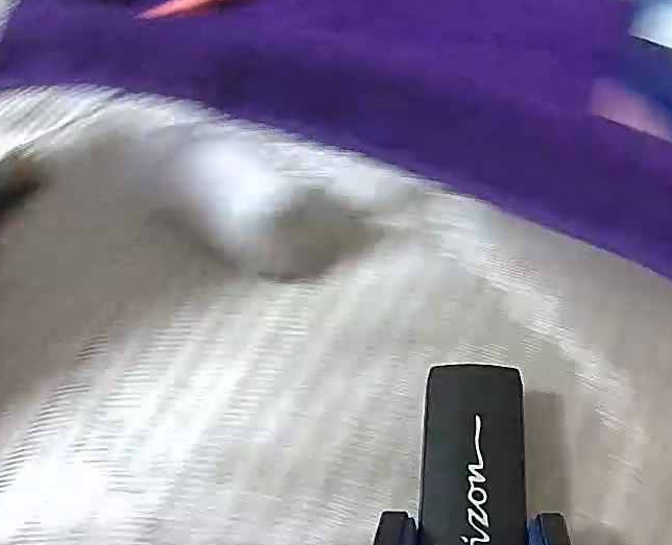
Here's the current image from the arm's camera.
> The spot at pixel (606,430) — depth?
5.4 inches
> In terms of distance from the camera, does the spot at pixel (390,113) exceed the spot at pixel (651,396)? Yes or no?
yes
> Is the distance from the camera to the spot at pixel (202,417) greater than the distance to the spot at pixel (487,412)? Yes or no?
yes
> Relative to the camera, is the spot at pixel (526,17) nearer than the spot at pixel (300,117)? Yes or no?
no
